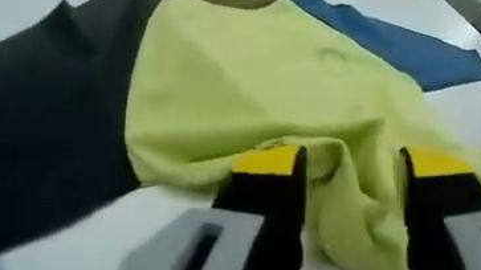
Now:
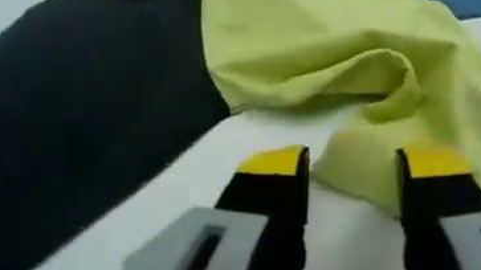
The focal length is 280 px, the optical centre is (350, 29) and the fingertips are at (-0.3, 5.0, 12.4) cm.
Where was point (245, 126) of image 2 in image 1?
[161, 198]
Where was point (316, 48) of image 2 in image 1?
[237, 130]
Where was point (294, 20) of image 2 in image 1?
[227, 94]
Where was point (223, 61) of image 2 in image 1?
[138, 133]
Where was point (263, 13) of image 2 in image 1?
[195, 83]
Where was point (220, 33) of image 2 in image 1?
[143, 102]
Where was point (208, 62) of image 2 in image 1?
[126, 131]
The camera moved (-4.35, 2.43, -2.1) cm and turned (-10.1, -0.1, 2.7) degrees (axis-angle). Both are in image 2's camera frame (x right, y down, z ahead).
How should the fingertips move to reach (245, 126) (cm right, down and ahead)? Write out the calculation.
Same point in image 1: (161, 198)
Lens distortion: too large to triangulate
Depth by eye ≈ 13.2 cm
Right of the camera ≈ -5.5 cm
Down from the camera ≈ 5.1 cm
From the fingertips = (right, down, depth) − fingertips = (-5.5, 5.1, 13.2) − (-0.3, 5.0, 12.4) = (-5.2, 0.1, 0.8) cm
Between the fingers? no
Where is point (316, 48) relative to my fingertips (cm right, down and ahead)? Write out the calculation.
Same point in image 1: (237, 130)
Lens distortion: too large to triangulate
Depth by eye ≈ 16.7 cm
Right of the camera = (x − centre x) × depth / focal length = (316 − 350) × 16.7 / 280 = -2.0 cm
Down from the camera = (y − centre y) × depth / focal length = (48 − 29) × 16.7 / 280 = 1.1 cm
From the fingertips = (right, down, depth) − fingertips = (-2.0, 1.1, 16.7) − (-0.3, 5.0, 12.4) = (-1.7, -3.9, 4.3) cm
Between the fingers? no
